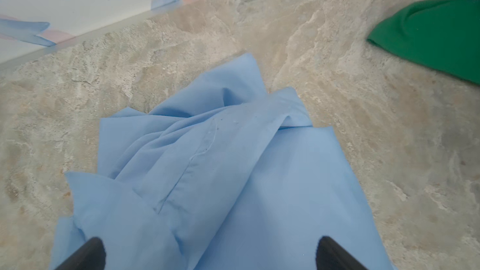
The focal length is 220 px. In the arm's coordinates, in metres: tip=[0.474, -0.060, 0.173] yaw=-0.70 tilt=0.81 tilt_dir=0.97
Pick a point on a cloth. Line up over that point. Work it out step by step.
Cloth: pixel (455, 34)
Spot straight below the gripper: (222, 222)
Offset right in the image ≈ 0.299 m
Offset up in the image ≈ 0.204 m
Image right, in the arm's axes = (cos(yaw), sin(yaw)) = (cos(-0.70), sin(-0.70)) = (0.765, -0.644)
Image up, in the arm's axes = (-sin(yaw), cos(yaw)) = (0.644, 0.765)
Move = offset right × image right + offset up × image up = 0.299 × (0.765, -0.644) + 0.204 × (0.644, 0.765) = (0.360, -0.036) m
Goal = tip + move = (0.474, -0.060) + (0.360, -0.036) = (0.834, -0.096) m
Distance to move = √(0.360² + (-0.036)²) = 0.362 m
Lined up already (within 0.02 m)? 0.362 ≥ 0.02, so no
